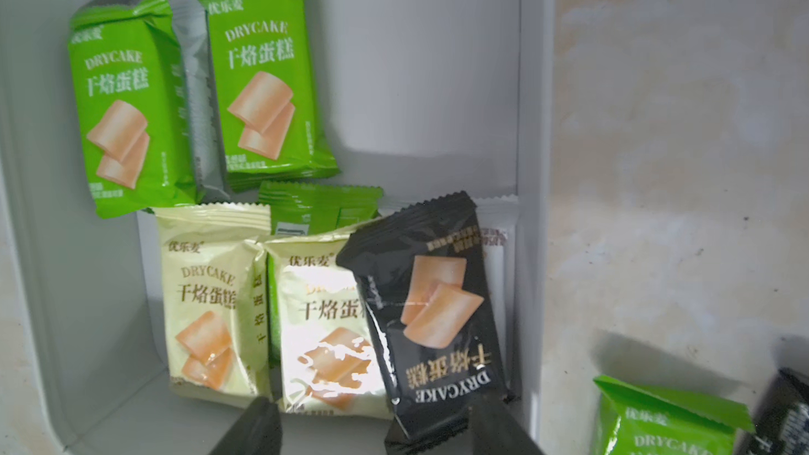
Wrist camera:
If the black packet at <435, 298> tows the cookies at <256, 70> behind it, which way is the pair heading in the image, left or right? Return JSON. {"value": "right"}
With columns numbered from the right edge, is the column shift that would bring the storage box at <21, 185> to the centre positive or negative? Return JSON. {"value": "negative"}
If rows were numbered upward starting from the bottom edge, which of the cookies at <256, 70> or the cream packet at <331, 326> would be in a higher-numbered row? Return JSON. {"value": "the cookies"}
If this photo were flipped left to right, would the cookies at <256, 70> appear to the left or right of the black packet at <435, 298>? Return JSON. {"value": "right"}
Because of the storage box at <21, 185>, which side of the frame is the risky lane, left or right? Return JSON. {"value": "left"}
